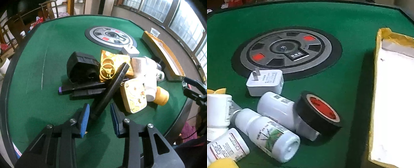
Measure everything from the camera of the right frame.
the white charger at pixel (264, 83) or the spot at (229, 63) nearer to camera The white charger at pixel (264, 83), by the look of it.
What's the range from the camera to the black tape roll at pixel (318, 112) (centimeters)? Somewhere near 18.4 cm.
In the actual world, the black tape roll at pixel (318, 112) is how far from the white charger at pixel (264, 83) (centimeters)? Roughly 10.5 cm.
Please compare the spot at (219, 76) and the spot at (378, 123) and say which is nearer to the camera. It's the spot at (378, 123).
